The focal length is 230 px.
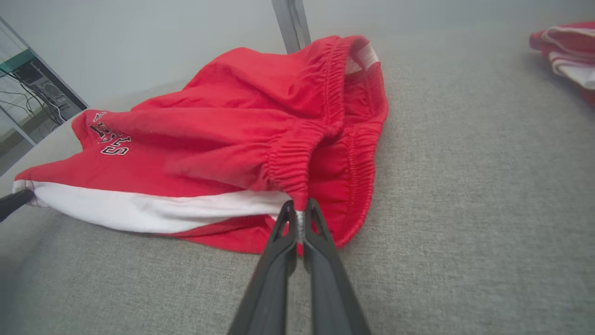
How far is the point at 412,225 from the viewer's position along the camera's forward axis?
12.6cm

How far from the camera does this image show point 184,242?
16.3 centimetres

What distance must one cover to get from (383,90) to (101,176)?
251mm

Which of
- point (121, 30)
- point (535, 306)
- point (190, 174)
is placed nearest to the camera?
point (535, 306)

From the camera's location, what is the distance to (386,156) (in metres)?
0.159

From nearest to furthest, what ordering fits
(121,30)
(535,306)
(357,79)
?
(535,306), (357,79), (121,30)

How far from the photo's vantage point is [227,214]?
14.8cm

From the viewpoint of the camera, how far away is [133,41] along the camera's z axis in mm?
698

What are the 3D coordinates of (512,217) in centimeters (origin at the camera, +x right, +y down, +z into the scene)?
(11.1, 1.7, 11.4)

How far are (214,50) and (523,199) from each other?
76.7 centimetres

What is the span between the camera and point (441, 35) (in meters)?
0.258

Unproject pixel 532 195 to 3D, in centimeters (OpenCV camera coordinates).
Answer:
(12.6, 0.6, 11.8)

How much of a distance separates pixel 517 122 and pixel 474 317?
0.134 m

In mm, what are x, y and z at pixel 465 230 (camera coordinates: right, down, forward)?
(87, 24, 117)

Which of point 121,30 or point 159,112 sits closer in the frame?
point 159,112

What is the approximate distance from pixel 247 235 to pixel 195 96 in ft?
0.473

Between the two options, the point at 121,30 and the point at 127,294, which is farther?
the point at 121,30

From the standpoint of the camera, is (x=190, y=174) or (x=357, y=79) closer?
(x=190, y=174)

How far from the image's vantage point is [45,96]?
1101 millimetres

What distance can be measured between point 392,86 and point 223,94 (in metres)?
0.154

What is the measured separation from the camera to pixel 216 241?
0.154 m

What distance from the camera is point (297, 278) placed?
12.5 cm

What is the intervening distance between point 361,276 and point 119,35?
38.24 inches
